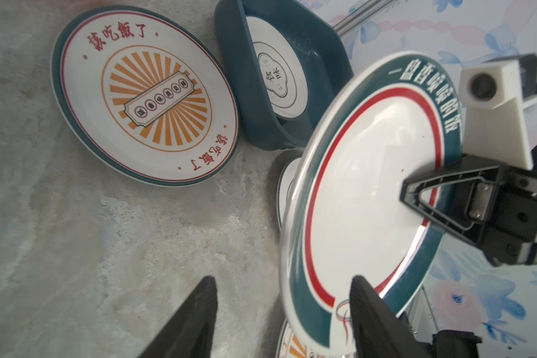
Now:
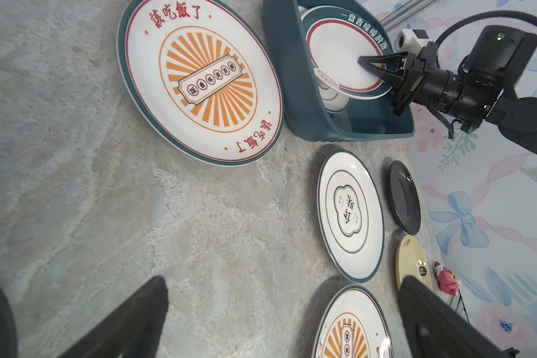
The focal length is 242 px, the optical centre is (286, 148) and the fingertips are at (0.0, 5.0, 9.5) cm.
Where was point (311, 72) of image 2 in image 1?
[262, 84]
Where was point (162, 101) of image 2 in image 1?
[106, 127]
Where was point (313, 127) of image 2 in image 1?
[270, 136]
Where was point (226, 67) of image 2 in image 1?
[177, 84]
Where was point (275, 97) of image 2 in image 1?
[231, 110]
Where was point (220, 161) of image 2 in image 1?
[172, 182]
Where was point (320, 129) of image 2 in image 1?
[277, 138]
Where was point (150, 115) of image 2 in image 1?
[92, 144]
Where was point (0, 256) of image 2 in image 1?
out of view
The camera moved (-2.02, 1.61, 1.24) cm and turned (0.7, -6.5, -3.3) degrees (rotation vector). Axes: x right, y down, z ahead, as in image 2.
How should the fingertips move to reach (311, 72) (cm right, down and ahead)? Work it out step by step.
Match in image 1: (262, 84)
Lens distortion: small
Without the rotation = (262, 84) rotated by (-0.7, 6.5, 3.3) degrees = (293, 87)
Parallax in x = 293 − 311 = -18 px
Pixels from centre = 293 − 286 = 7 px
Depth = (focal length × move right − pixels from centre × move ahead) ÷ parallax = (242 × (-2.02) − 7 × 1.24) ÷ (-18) = (-488.84 − 8.68) ÷ (-18) = -497.52 ÷ (-18) = 27.6 cm
Right of the camera ≈ 2.8 cm
Down from the camera ≈ -8.1 cm
Offset = (right, down, depth) − fingertips = (2.8, -8.1, 27.6) − (0.0, 5.0, 9.5) = (2.8, -13.1, 18.1) cm
Between the fingers? no
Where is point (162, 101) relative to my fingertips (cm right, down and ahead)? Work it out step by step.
Match in image 1: (106, 127)
Lens distortion: small, but non-square pixels can throw off triangulation
Depth ≈ 21.6 cm
Right of the camera ≈ -11.0 cm
Down from the camera ≈ -3.9 cm
Offset = (right, down, depth) − fingertips = (-11.0, -3.9, 21.6) − (0.0, 5.0, 9.5) = (-11.0, -8.9, 12.1) cm
Between the fingers? no
